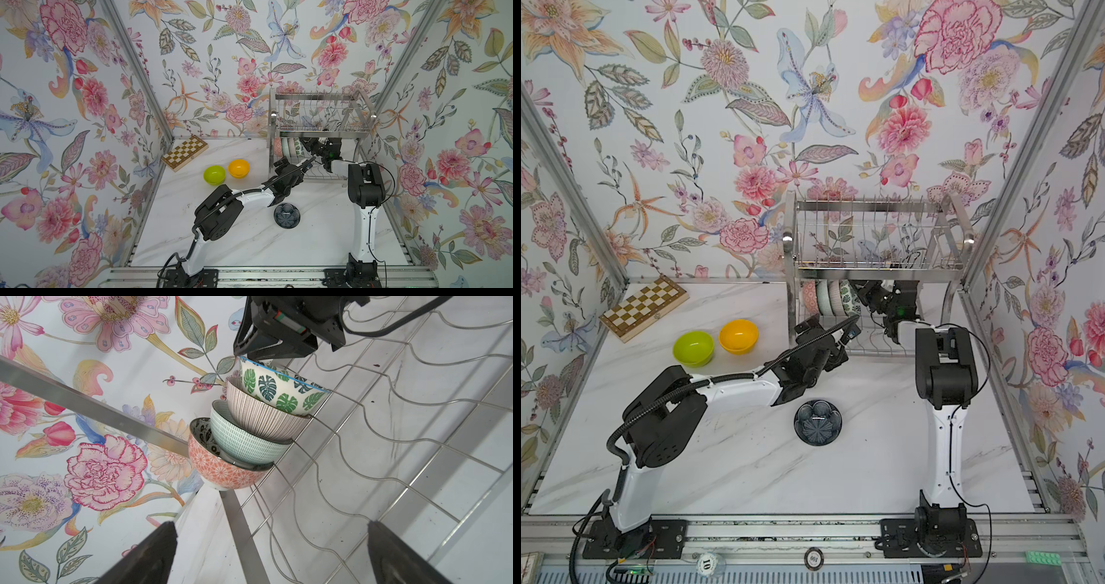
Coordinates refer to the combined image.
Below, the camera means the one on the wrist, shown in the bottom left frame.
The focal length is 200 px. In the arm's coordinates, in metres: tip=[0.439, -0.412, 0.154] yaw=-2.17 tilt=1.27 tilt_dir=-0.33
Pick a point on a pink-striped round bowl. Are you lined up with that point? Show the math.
Pink-striped round bowl: pixel (261, 414)
Where the gripper would land if it went straight down: (375, 566)
Gap right in the picture ≈ -0.039 m
Gap up in the picture ≈ 0.117 m
Picture right, in the arm's axes = (cos(yaw), sin(yaw)) = (cos(-2.17), sin(-2.17)) = (-0.564, -0.826)
Picture up, in the arm's axes = (-sin(yaw), cos(yaw)) = (0.826, -0.564)
Move = gap right × picture right + gap up × picture up = -0.039 × (-0.564, -0.826) + 0.117 × (0.826, -0.564) = (0.119, -0.034) m
Target = tip + move = (0.439, -0.412) + (0.119, -0.034) = (0.558, -0.446) m
Distance to move = √(0.119² + (-0.034)²) = 0.124 m
Lined up (within 0.02 m)? 0.124 ≥ 0.02, so no
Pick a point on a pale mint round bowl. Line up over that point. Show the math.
Pale mint round bowl: pixel (243, 442)
Where the gripper would land if it went straight down: (375, 566)
Gap right in the picture ≈ -0.068 m
Gap up in the picture ≈ 0.099 m
Picture right, in the arm's axes = (cos(yaw), sin(yaw)) = (cos(-2.17), sin(-2.17)) = (-0.564, -0.826)
Picture up, in the arm's axes = (-sin(yaw), cos(yaw)) = (0.826, -0.564)
Move = gap right × picture right + gap up × picture up = -0.068 × (-0.564, -0.826) + 0.099 × (0.826, -0.564) = (0.120, 0.000) m
Target = tip + move = (0.439, -0.412) + (0.120, 0.000) = (0.559, -0.412) m
Distance to move = √(0.120² + 0.000²) = 0.120 m
Already lined up (within 0.02 m)? 0.120 ≥ 0.02, so no
